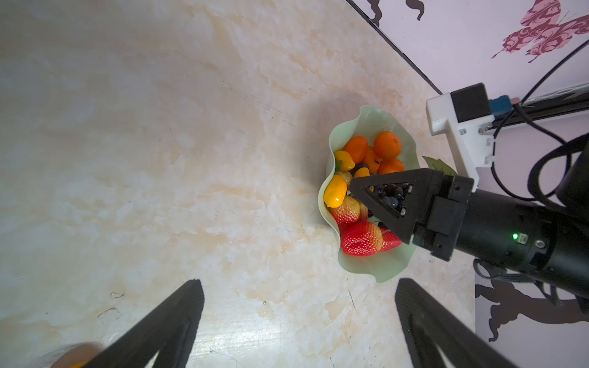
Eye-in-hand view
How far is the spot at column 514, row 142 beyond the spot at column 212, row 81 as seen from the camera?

roughly 417 millimetres

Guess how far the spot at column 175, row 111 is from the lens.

roughly 211 millimetres

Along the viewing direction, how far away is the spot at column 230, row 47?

roughly 249 millimetres

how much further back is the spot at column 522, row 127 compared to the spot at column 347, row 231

roughly 380 millimetres

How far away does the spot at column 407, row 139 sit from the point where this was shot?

roughly 337 millimetres

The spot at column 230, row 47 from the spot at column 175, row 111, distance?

roughly 101 millimetres

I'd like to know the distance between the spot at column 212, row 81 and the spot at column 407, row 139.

roughly 298 millimetres

